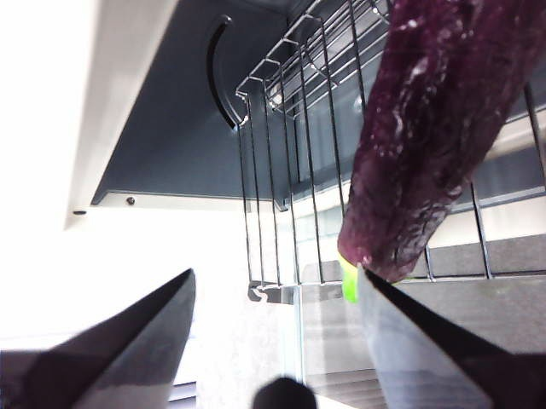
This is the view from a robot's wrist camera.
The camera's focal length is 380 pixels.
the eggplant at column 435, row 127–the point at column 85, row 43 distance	9.2 cm
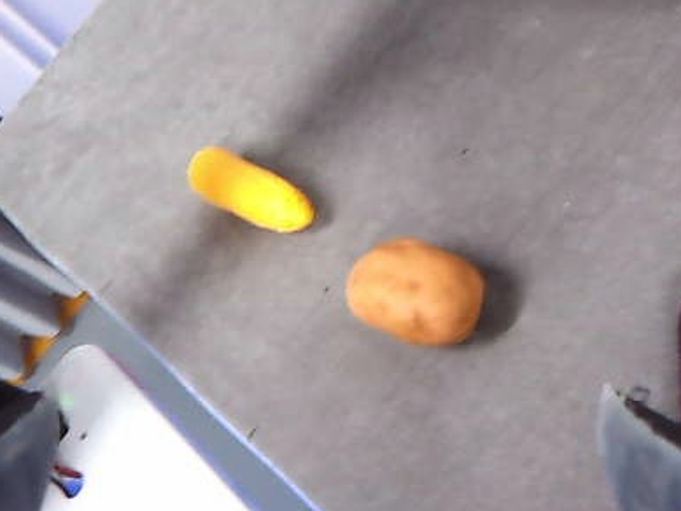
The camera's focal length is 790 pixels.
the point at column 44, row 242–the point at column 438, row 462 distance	46.5 cm
